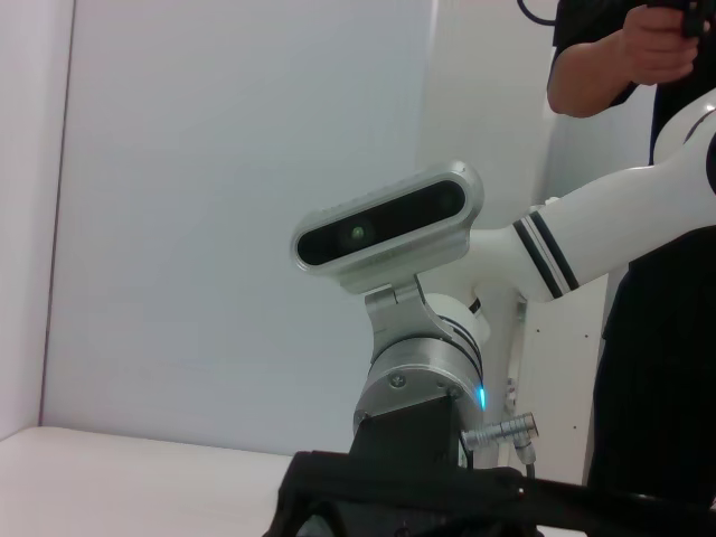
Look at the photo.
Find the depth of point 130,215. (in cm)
It's 77.5 centimetres away.
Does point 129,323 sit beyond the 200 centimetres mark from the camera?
no
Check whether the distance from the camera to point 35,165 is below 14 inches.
no
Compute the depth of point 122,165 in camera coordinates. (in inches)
Close to 30.5 inches.
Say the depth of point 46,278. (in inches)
30.3 inches from the camera.
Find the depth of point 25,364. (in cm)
It's roughly 74.5 centimetres from the lens.
